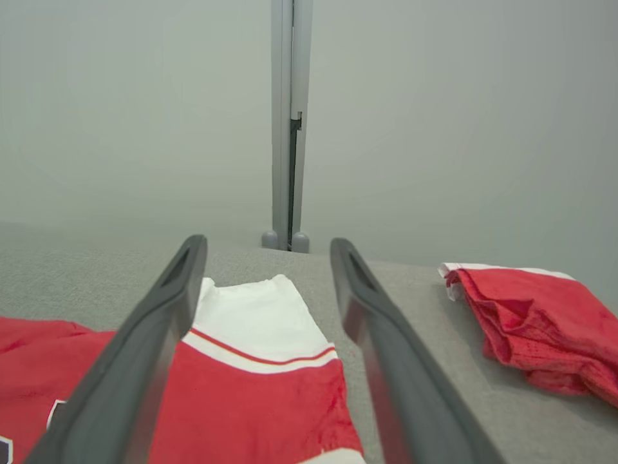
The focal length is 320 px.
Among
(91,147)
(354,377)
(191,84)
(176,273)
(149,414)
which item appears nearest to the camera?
(149,414)

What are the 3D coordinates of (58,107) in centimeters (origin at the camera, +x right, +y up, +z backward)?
(-57.5, 28.9, -65.1)

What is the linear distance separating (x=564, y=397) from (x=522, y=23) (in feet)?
1.759

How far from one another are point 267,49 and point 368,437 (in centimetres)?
59.4

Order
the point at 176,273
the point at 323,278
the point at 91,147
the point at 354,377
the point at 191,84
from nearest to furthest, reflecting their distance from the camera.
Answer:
the point at 176,273, the point at 354,377, the point at 323,278, the point at 191,84, the point at 91,147

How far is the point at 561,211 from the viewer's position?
64.4 centimetres

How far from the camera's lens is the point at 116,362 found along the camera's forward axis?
0.191ft

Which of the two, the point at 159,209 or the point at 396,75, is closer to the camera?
the point at 396,75

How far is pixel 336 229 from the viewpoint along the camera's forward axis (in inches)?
28.28

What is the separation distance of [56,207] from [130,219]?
229 millimetres

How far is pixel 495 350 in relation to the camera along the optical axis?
0.257 meters

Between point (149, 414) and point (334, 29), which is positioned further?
point (334, 29)

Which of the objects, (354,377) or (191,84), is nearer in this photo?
(354,377)

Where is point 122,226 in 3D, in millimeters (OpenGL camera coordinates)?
(-492, 15, -779)

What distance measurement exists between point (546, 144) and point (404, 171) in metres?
0.238

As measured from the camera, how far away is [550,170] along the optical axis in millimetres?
611

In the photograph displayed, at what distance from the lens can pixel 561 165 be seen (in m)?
0.606

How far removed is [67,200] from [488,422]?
96.1 centimetres

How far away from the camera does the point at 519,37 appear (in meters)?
0.520

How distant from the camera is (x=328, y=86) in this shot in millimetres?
582

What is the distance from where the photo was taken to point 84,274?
0.334 m

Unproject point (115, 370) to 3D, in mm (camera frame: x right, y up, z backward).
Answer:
(-38, -27, -57)

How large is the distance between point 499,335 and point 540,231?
51.1 cm
